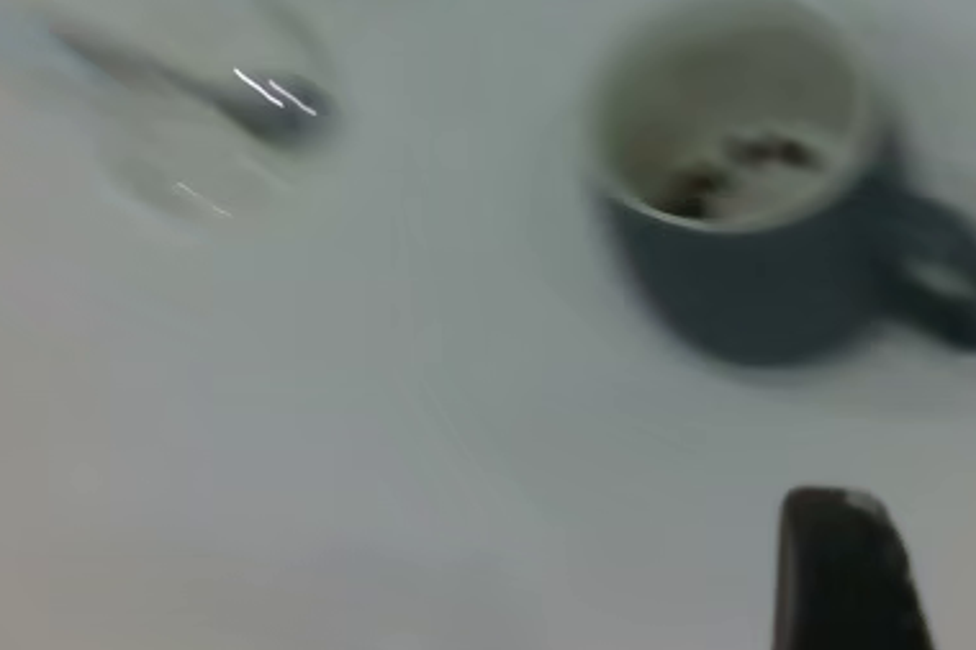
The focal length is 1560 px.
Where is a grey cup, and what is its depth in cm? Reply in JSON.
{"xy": [784, 283], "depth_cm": 39.1}
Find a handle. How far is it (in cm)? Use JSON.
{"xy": [943, 273], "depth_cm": 39.2}
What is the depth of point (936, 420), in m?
0.415
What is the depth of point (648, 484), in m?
0.428
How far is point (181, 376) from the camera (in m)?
0.480
